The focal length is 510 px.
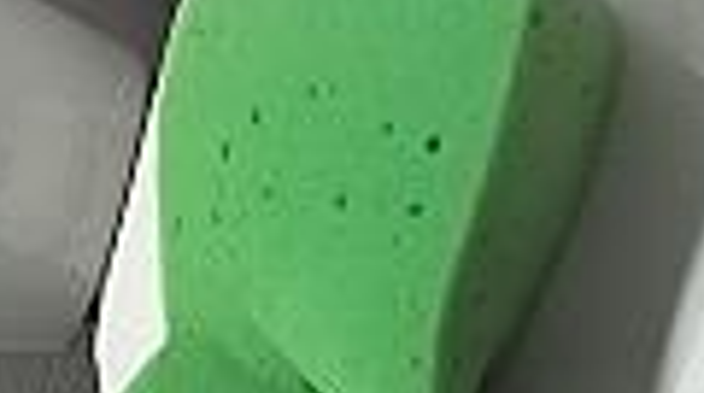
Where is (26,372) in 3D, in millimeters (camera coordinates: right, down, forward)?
(-410, 222, 603)

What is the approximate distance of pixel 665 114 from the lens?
0.362 feet

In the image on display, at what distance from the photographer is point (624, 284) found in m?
0.106

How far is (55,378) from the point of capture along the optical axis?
1.990 feet

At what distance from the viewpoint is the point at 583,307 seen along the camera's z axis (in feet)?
0.359

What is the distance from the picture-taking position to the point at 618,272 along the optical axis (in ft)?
0.351

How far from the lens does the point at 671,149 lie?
10.7cm

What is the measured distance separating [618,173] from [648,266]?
0.067 feet

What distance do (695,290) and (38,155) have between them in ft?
1.605

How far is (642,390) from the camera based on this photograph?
99 millimetres

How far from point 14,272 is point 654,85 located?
1.678 feet

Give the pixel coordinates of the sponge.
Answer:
[343, 202]

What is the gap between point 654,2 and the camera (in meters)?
0.119

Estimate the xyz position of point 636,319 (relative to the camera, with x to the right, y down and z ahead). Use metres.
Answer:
(0.055, 0.024, 0.103)
